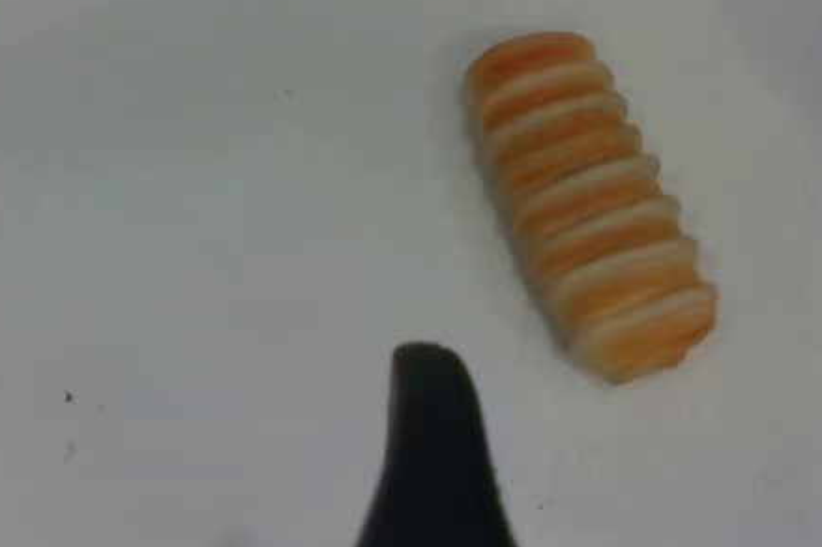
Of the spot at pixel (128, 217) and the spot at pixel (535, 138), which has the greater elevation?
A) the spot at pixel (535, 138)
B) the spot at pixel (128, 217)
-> A
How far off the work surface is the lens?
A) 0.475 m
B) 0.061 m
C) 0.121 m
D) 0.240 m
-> A
